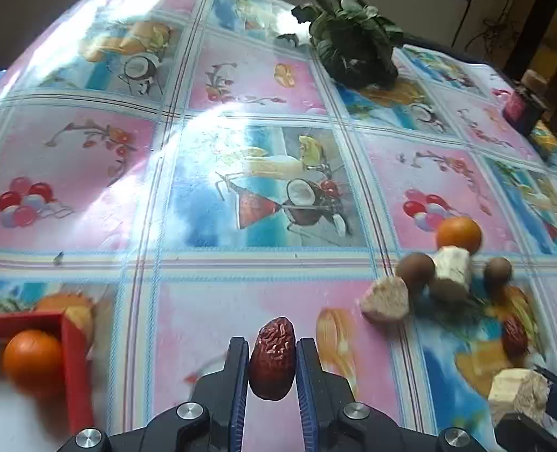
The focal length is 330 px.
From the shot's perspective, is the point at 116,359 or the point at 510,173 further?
the point at 510,173

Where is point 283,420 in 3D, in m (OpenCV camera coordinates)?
(0.003, 0.093, 0.140)

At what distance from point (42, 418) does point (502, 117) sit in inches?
23.58

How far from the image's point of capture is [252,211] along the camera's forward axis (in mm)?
214

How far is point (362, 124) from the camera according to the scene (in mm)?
296

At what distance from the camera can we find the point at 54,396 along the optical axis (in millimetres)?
117

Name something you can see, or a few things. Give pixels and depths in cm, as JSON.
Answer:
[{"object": "orange", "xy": [33, 356], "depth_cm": 10.9}, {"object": "bench", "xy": [177, 198], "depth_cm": 21.4}, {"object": "red box", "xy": [76, 366], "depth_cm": 12.3}, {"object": "red date", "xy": [273, 366], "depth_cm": 10.5}]

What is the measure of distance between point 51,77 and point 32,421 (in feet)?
0.892

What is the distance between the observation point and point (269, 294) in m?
0.180

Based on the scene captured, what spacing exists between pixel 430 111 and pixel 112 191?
1.106 feet

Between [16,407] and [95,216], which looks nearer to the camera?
[16,407]

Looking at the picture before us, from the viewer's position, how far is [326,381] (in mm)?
88

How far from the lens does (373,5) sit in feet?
3.386

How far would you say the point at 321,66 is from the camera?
370mm

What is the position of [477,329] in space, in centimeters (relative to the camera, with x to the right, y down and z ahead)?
(13.3, 6.4, 18.3)

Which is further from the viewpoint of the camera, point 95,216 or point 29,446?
point 95,216

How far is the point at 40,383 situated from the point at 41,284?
76mm

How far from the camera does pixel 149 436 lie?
2.41 inches
